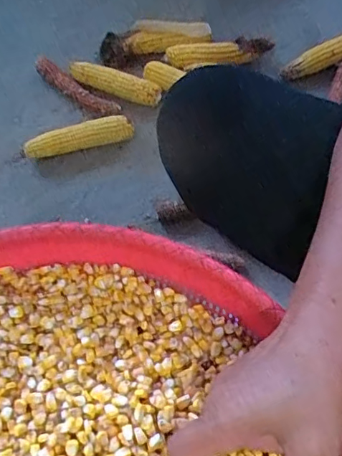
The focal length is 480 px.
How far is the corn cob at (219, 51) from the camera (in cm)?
98.3
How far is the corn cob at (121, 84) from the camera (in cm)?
93.5
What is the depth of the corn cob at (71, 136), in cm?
89.7
